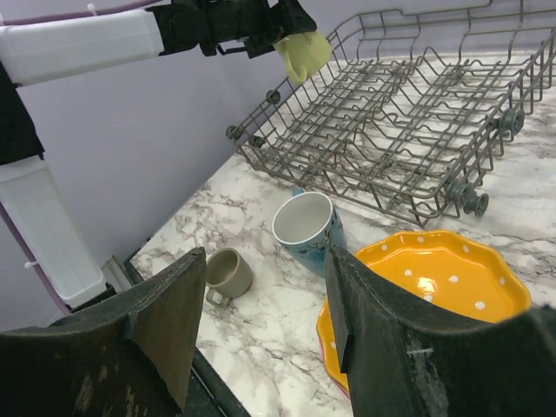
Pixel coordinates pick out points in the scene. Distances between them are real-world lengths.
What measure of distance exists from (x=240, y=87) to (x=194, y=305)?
788 mm

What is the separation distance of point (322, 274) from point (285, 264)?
80 millimetres

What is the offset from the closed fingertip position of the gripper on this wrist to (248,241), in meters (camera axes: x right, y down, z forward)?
(-0.049, 0.034, 0.444)

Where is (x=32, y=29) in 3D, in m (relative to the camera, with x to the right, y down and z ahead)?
(-0.255, -0.187, 0.346)

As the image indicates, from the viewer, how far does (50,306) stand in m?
0.715

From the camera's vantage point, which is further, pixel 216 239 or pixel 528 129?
pixel 216 239

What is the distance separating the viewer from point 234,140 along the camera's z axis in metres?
0.693

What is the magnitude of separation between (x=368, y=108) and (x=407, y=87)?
3.26 inches

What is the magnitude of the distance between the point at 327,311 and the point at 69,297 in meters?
0.322

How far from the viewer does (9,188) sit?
0.361 meters

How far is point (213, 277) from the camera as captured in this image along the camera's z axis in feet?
1.727

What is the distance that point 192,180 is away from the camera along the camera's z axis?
826 mm

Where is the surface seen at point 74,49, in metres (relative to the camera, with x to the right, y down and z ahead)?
(-0.231, -0.181, 0.376)

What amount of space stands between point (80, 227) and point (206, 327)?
384 millimetres

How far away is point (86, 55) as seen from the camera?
38.5 cm

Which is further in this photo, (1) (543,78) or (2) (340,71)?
(2) (340,71)

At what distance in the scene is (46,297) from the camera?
705mm

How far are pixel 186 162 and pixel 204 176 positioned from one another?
0.061 meters

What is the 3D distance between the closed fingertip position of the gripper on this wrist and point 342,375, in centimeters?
22.8

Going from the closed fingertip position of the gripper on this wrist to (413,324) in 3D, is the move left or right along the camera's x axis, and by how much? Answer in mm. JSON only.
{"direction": "right", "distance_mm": 32}

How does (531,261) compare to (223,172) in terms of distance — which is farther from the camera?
(223,172)

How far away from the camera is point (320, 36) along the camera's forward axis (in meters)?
0.618

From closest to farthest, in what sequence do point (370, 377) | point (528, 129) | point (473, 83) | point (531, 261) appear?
point (370, 377), point (531, 261), point (528, 129), point (473, 83)

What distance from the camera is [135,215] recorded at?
2.509 ft

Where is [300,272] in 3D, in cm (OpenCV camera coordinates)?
(2.8, 9.0, 49.9)

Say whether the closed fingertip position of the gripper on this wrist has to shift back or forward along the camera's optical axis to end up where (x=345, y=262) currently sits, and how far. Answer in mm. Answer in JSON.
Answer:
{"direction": "back", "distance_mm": 26}

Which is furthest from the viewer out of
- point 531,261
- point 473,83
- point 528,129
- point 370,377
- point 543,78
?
point 473,83
